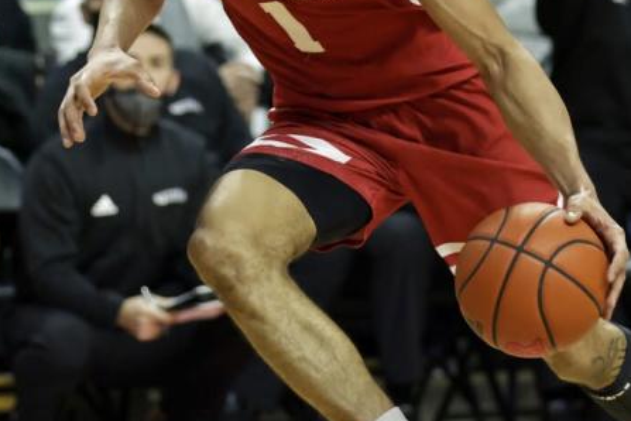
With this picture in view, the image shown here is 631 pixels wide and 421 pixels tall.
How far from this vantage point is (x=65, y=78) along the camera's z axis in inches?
600

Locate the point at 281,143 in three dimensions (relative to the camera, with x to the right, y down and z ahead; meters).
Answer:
(-0.07, -0.14, 9.34)

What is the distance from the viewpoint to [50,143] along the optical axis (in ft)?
48.5

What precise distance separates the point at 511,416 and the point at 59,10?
7.78ft

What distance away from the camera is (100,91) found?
8.75 metres

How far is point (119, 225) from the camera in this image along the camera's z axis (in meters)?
14.9

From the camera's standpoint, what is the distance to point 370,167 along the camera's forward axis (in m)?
9.32

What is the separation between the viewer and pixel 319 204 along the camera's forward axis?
8.96 m

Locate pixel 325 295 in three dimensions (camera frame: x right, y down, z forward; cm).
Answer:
(3, 29, 1500)

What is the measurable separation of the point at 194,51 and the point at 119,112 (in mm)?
1309

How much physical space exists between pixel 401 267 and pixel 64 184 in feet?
4.30

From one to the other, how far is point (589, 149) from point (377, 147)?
250 inches

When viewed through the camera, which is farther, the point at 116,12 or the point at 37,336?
the point at 37,336

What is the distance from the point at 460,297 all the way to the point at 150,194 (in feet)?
20.0

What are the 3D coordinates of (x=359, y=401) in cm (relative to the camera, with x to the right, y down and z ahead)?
(8, 36, 850)

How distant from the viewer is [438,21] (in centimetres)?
872

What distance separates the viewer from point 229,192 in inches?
346

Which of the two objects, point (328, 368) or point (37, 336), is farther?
point (37, 336)

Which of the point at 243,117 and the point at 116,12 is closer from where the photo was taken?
the point at 116,12

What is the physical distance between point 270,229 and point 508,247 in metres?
0.47

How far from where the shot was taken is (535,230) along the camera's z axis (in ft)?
28.7
